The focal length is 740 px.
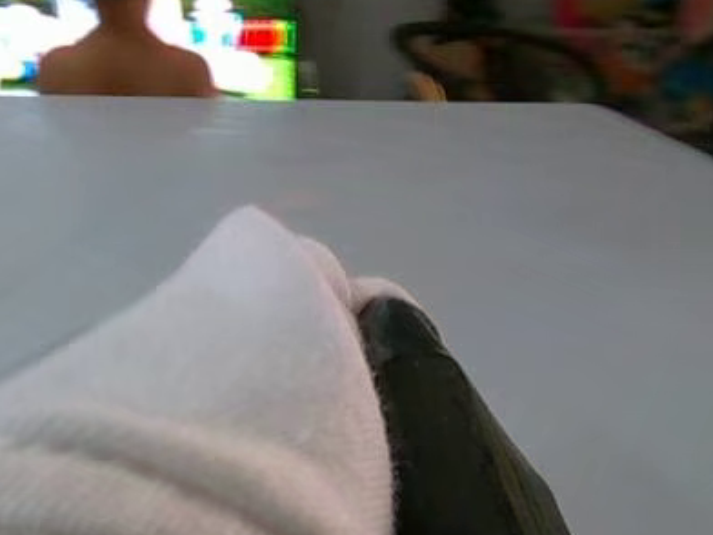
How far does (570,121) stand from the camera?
3.065ft

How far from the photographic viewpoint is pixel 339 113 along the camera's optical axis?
2.821ft

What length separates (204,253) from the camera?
7.9 cm

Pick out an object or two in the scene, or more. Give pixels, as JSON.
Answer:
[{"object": "cloth", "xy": [128, 497]}]

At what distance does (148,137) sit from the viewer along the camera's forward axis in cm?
78.4

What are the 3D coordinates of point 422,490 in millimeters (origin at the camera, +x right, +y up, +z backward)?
(5, -18, -59)

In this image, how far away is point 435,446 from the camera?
0.203ft

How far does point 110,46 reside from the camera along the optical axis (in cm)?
97.7

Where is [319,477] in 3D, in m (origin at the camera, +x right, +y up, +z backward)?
(-0.003, -0.016, -0.056)

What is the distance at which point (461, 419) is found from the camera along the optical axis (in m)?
0.065

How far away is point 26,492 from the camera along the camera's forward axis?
62 mm
